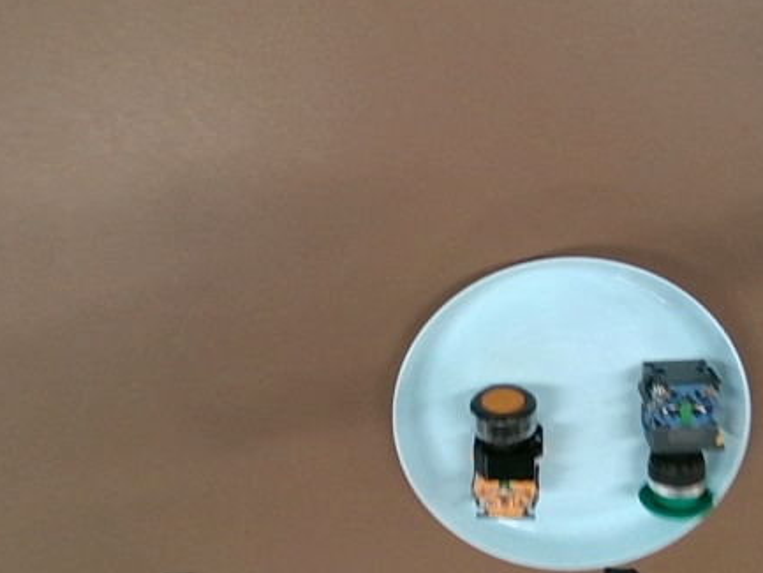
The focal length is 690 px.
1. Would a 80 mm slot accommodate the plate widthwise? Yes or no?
no
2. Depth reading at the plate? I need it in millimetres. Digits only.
353
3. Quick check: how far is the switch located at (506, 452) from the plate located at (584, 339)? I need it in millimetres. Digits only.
70
